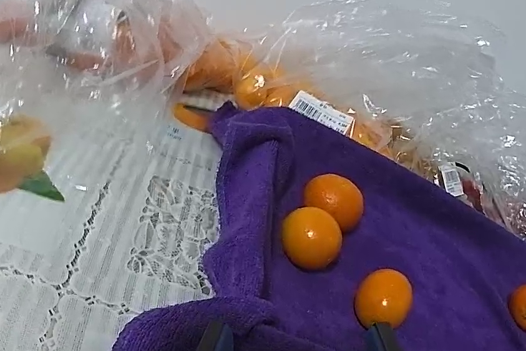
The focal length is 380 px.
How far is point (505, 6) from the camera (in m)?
0.371
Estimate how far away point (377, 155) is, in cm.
31.0
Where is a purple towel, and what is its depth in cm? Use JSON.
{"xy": [262, 153], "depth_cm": 22.2}
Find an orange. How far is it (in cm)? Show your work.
Location: (311, 235)
Edges: (311, 207), (311, 270)
Size in the image = 270 - 207 = 63 px
True size ≈ 3.4 cm
Distance = focal length * true size / size in the image = 380 * 3.4 / 63 = 20.5 cm
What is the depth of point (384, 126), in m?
0.367
